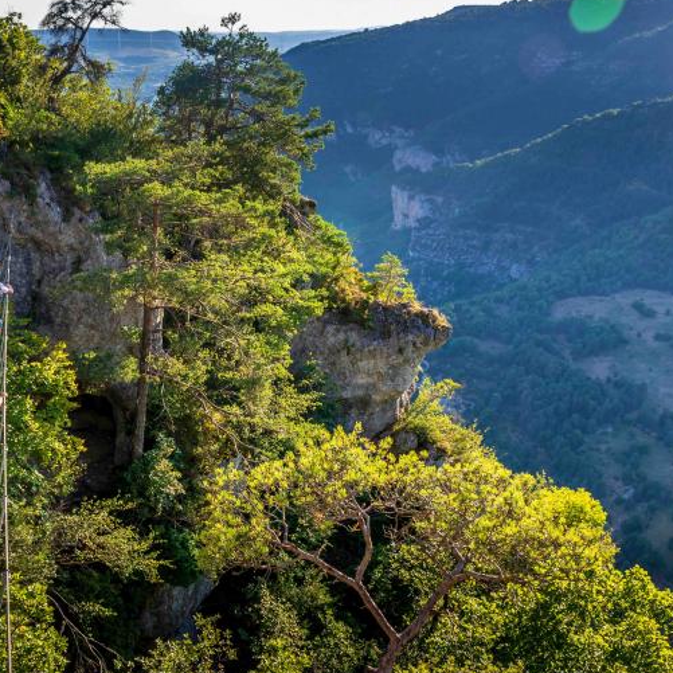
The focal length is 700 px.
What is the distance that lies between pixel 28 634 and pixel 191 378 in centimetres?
850

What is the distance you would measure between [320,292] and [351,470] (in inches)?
508

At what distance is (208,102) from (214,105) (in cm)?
33

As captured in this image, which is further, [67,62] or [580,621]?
[67,62]

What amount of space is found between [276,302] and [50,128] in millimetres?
8936

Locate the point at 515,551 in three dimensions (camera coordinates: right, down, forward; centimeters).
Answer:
(306, 369, 1220)

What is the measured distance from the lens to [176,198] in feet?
53.0

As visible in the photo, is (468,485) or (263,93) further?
(263,93)

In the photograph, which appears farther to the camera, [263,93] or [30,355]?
[263,93]

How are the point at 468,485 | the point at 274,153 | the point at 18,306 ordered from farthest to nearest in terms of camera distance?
1. the point at 274,153
2. the point at 18,306
3. the point at 468,485

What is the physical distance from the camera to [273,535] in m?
12.6

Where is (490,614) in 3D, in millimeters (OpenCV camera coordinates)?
(3406, 6148, 15672)

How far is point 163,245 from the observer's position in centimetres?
1744

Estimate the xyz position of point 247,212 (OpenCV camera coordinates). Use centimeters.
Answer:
(-239, -332, 1890)

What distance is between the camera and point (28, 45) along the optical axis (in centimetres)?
2318

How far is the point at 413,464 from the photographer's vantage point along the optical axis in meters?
13.8

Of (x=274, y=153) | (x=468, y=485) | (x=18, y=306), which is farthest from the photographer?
(x=274, y=153)

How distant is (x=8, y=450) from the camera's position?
46.7 feet

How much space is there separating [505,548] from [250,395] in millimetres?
8776

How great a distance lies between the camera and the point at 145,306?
669 inches

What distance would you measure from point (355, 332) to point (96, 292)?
15834mm

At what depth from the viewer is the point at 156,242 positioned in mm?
16859

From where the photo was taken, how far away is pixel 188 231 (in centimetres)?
1935
